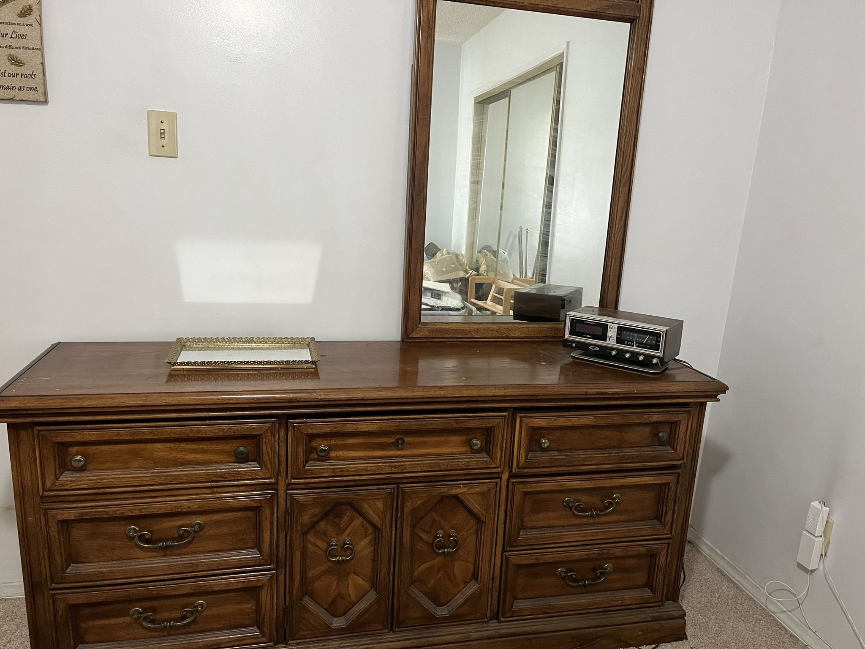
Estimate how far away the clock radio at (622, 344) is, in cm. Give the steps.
Edge pixels: (564, 329), (680, 348)
True span ≈ 31.2 cm
Span in pixels = √((680 − 564)² + (348 − 329)²) = 118 px
Focal length ≈ 620 px
Depth = focal length × true span ÷ span in pixels = 620 × 31.2 ÷ 118 = 163.9 cm
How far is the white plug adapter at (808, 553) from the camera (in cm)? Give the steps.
Edge pixels: (813, 535), (806, 569)
True span ≈ 9.9 cm
Span in pixels = √((813 − 806)² + (569 − 535)²) = 35 px
Depth = focal length × true span ÷ span in pixels = 620 × 9.9 ÷ 35 = 175.4 cm
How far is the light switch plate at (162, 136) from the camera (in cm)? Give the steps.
Edge pixels: (161, 110), (163, 156)
True span ≈ 11.9 cm
Span in pixels = √((163 − 161)² + (156 − 110)²) = 46 px
Depth = focal length × true span ÷ span in pixels = 620 × 11.9 ÷ 46 = 160.4 cm
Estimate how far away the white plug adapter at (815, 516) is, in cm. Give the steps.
Edge pixels: (823, 501), (813, 535)
True span ≈ 10.1 cm
Span in pixels = √((823 − 813)² + (535 − 501)²) = 35 px
Depth = focal length × true span ÷ span in pixels = 620 × 10.1 ÷ 35 = 178.9 cm
